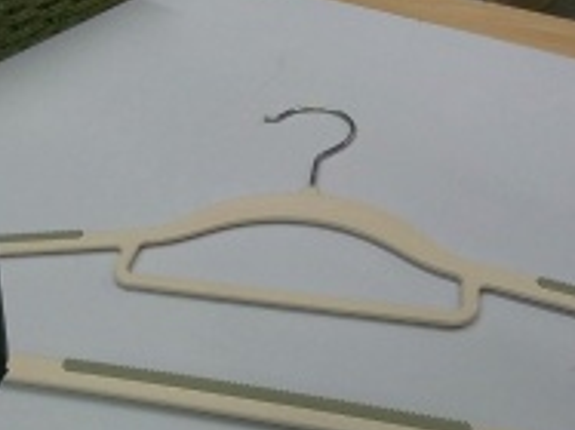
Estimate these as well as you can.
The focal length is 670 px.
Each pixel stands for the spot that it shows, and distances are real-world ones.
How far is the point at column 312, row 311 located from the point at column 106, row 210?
~12.1 centimeters.
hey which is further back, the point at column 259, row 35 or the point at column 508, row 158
The point at column 259, row 35.
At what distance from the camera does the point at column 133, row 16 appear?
~50.0 centimeters.
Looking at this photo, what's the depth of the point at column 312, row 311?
~27.0 centimeters.
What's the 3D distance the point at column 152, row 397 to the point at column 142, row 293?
~5.6 centimeters.
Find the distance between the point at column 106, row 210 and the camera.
~32.6 centimeters.
